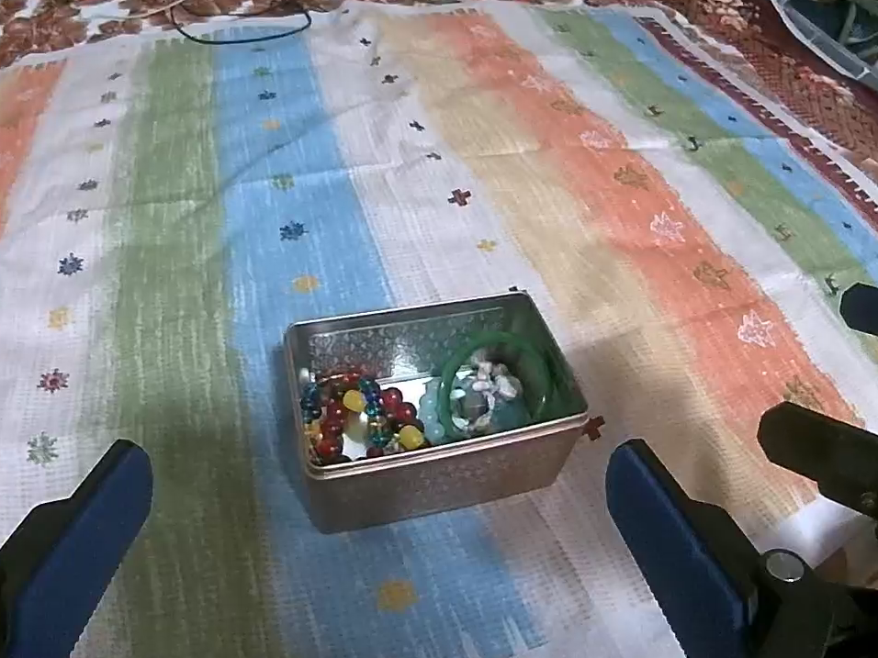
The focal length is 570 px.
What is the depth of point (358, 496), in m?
0.251
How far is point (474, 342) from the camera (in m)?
0.333
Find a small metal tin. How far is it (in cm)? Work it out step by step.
Position in the image: (401, 345)
Edges: (419, 306), (453, 508)
Span in the image = √((453 − 419)² + (508 − 306)²) = 205 px
Actual span ≈ 11.1 cm
Depth = focal length × actual span / span in the image = 570 × 11.1 / 205 = 30.9 cm
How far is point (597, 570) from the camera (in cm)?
24.9
